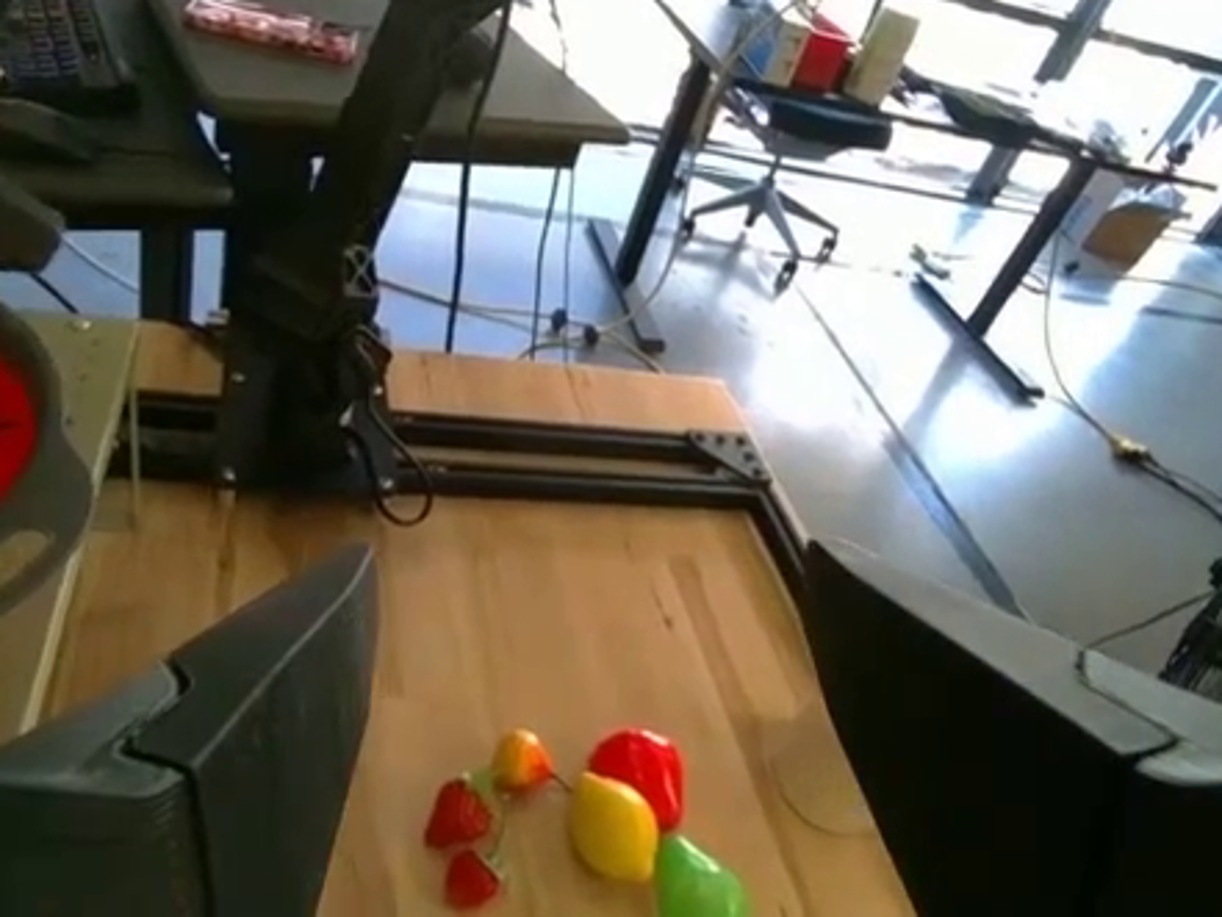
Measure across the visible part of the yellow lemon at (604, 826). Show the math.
Physical size: about 4.8 cm
Edge pixels: (568, 821), (659, 834)
Size in pixels = sqrt((659 - 568)^2 + (834 - 821)^2) = 92 px
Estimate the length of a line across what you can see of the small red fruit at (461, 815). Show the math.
Physical size: about 3.4 cm
Edge pixels: (451, 847), (473, 781)
Size in pixels = sqrt((473 - 451)^2 + (847 - 781)^2) = 70 px
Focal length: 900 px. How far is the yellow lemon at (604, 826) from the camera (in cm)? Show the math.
Distance = focal length * physical size / size in pixels = 900 * 4.8 / 92 = 47.0 cm
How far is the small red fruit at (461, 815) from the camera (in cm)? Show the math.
Distance = focal length * physical size / size in pixels = 900 * 3.4 / 70 = 43.7 cm
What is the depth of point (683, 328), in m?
2.783
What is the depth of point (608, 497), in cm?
71.6
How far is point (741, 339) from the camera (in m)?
2.810
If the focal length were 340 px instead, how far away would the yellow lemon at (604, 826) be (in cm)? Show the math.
Distance = focal length * physical size / size in pixels = 340 * 4.8 / 92 = 17.7 cm
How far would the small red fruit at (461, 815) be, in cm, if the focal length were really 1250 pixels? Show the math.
Distance = focal length * physical size / size in pixels = 1250 * 3.4 / 70 = 60.7 cm
